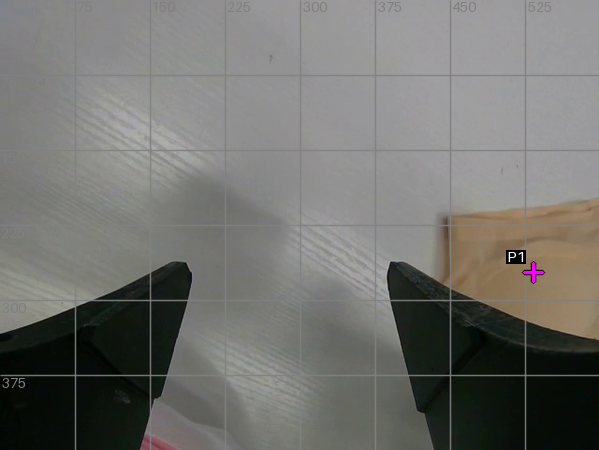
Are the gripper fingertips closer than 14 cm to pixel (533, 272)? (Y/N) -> N
